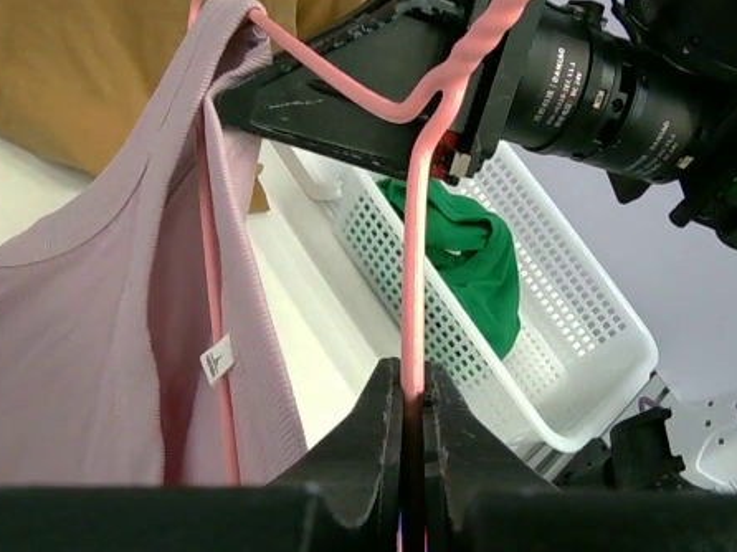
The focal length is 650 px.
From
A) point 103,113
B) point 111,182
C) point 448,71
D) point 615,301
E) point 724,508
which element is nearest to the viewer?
point 724,508

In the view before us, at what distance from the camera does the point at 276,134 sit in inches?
9.27

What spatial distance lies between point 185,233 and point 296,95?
6.2 centimetres

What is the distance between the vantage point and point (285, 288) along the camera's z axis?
59.3 centimetres

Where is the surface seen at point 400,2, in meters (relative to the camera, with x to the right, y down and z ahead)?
(0.011, -0.095, 0.225)

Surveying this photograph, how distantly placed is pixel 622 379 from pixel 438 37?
1.757 feet

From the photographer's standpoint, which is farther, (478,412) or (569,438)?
(478,412)

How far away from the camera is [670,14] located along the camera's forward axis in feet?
0.793

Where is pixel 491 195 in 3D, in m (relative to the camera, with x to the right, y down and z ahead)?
(0.148, -0.096, 0.767)

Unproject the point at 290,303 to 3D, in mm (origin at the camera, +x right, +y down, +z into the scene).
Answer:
(-69, 25, 587)

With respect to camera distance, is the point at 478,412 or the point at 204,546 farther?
the point at 478,412

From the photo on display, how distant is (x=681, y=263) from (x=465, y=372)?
1.366 ft

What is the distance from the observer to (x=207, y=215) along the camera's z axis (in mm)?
223

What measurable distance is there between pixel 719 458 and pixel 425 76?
435 millimetres

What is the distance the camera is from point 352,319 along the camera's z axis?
61.8cm

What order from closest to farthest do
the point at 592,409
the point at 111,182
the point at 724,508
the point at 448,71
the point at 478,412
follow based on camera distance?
the point at 724,508 < the point at 448,71 < the point at 111,182 < the point at 478,412 < the point at 592,409

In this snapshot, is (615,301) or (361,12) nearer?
(361,12)

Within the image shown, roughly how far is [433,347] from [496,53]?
383 millimetres

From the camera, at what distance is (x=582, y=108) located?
252 mm

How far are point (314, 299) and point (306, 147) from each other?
1.219 ft

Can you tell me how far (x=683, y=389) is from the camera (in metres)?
0.851

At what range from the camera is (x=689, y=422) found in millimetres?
517

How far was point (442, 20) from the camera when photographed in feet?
0.749
